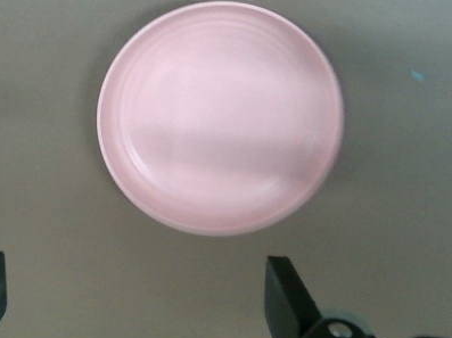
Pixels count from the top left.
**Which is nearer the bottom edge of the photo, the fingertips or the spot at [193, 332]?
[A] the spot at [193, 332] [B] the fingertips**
A

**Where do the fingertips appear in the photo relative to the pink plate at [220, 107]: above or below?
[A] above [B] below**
B

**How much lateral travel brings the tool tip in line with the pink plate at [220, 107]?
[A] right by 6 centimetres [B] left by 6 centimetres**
A

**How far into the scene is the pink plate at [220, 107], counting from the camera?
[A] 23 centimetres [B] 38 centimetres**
B

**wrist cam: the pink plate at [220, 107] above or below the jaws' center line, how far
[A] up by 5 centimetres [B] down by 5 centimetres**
A

